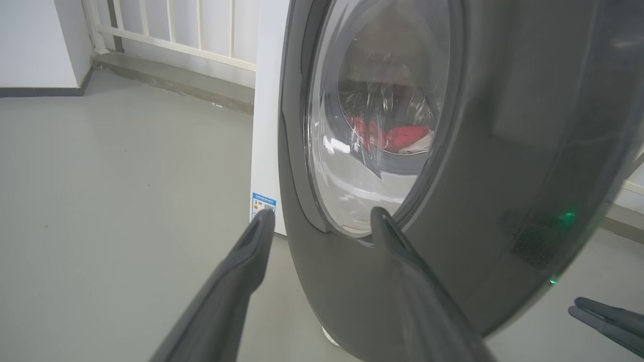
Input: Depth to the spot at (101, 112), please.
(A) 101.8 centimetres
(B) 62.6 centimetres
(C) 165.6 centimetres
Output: (A) 101.8 centimetres
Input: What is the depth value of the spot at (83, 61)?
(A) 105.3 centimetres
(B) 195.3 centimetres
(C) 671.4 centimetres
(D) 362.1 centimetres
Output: (A) 105.3 centimetres
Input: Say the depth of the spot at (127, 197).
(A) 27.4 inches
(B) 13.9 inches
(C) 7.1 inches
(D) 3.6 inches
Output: (A) 27.4 inches
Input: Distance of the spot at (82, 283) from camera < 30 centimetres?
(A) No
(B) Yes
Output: (A) No
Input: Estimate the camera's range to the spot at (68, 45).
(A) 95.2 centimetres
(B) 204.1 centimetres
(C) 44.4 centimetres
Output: (A) 95.2 centimetres
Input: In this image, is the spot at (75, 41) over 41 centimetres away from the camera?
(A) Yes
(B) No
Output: (A) Yes
